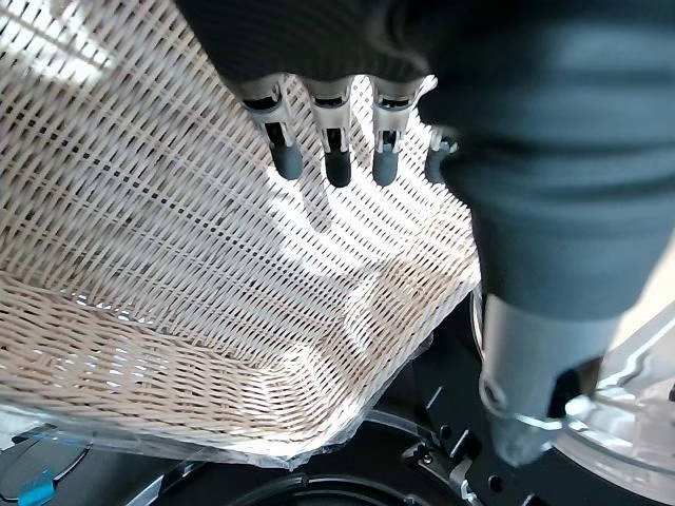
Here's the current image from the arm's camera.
Q1. For this image, is the point at (x=100, y=89) less than 300 millimetres away from the camera?
A1. Yes.

Q2. what's the real distance the point at (x=108, y=168) to the point at (x=505, y=358)
Answer in mm. No need to be exact.
A2. 209

Q3. Does the point at (x=108, y=168) lie farther from the camera than the point at (x=344, y=215)?
A3. No.

Q4. How far do you reckon the point at (x=344, y=215) is from the point at (x=64, y=222) (mm)? No need to be exact.
A4. 166

